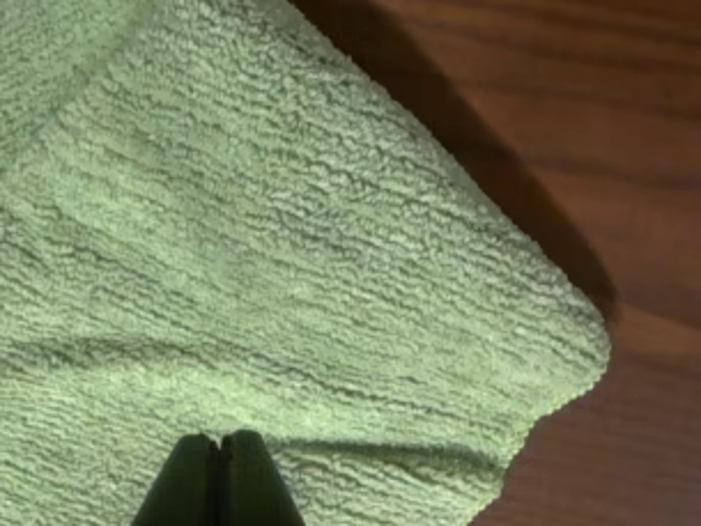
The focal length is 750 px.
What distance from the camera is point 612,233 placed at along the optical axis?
0.687ft

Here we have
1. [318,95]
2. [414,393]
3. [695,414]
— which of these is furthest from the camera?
[695,414]

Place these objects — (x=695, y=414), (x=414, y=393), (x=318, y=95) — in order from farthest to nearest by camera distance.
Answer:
1. (x=695, y=414)
2. (x=414, y=393)
3. (x=318, y=95)

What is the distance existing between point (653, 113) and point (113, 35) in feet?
0.450

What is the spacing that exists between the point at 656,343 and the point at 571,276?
0.029 m

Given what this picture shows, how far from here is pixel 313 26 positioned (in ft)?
0.589

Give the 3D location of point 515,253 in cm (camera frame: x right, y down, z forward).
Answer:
(3.9, -0.3, 19.1)

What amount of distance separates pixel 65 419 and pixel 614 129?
161 mm

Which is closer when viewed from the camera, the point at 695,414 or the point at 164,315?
the point at 164,315

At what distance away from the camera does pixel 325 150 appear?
0.175 meters

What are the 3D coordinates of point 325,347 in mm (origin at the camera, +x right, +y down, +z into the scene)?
(-7, 21, 190)

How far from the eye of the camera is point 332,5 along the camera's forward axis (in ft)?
0.621

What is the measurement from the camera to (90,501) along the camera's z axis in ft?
0.646

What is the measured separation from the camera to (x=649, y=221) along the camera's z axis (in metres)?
0.209

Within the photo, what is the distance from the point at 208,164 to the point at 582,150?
97mm

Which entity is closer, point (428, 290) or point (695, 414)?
point (428, 290)

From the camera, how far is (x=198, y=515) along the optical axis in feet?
0.243

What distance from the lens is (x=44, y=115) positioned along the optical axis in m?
0.176

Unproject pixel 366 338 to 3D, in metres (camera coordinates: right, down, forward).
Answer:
(0.003, 0.019, 0.190)

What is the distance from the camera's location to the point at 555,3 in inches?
7.63

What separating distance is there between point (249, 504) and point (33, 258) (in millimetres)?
127

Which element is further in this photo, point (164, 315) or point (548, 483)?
point (548, 483)

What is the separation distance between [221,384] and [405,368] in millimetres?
47
